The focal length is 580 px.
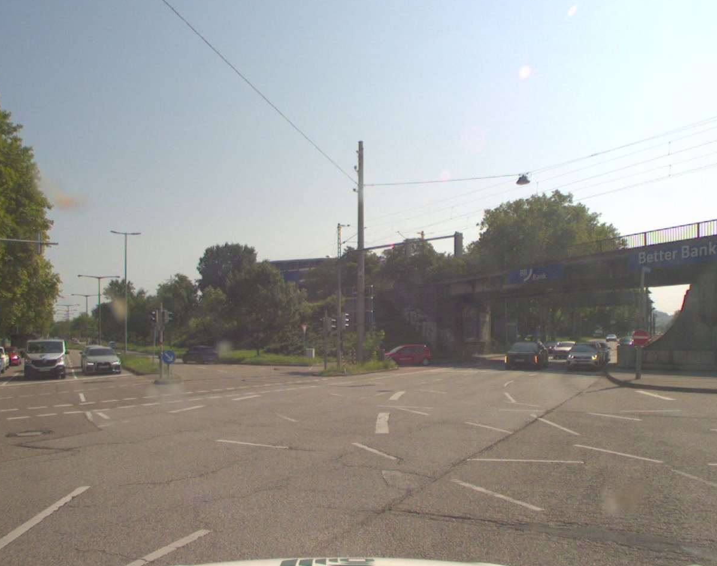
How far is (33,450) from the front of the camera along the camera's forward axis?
30.1 feet

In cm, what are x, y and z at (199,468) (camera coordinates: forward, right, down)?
(737, -212, 244)

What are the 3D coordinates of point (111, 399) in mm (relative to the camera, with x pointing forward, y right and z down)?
(17646, -7855, 3660)

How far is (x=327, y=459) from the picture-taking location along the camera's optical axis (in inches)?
314

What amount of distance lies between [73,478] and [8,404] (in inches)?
464

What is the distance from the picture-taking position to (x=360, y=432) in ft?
34.7

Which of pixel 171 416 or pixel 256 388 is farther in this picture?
pixel 256 388

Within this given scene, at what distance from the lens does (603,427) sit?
435 inches

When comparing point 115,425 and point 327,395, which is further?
point 327,395

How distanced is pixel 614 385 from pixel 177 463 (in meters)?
18.6

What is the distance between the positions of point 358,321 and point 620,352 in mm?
13597

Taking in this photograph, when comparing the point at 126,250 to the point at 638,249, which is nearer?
the point at 638,249

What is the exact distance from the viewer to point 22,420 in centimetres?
1287

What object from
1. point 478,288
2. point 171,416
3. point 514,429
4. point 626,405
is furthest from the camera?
point 478,288

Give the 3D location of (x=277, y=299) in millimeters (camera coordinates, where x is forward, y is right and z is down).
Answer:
(48553, -7007, 1466)

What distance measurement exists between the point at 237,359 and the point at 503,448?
4108 centimetres

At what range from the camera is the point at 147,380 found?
2578 cm

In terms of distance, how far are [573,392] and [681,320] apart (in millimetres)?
15010

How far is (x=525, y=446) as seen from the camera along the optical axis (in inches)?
361

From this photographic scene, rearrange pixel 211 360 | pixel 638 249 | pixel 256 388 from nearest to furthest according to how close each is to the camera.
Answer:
pixel 256 388 < pixel 638 249 < pixel 211 360

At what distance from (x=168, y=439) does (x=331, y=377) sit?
17764mm

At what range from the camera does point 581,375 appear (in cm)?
2794

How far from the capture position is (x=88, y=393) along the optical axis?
1968cm
